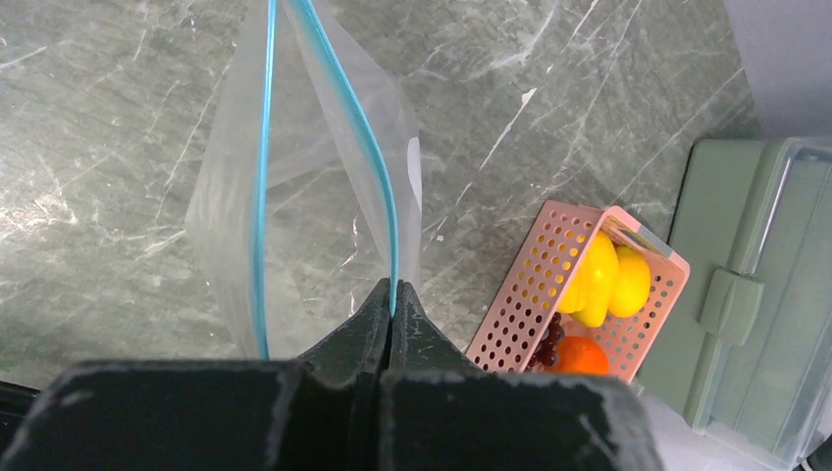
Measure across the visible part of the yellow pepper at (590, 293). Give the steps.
Real size ≈ 9.4 cm
Endpoints: (577, 320), (615, 247)
Apparent size = sqrt((615 - 577)^2 + (320 - 247)^2) = 82 px
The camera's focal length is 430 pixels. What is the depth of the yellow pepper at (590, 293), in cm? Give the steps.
Depth = focal length * real size / apparent size = 430 * 9.4 / 82 = 49.3 cm
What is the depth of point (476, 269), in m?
0.45
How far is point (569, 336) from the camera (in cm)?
54.3
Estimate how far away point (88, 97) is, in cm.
25.6
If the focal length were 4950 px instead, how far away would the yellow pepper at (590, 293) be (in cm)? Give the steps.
Depth = focal length * real size / apparent size = 4950 * 9.4 / 82 = 567.4 cm
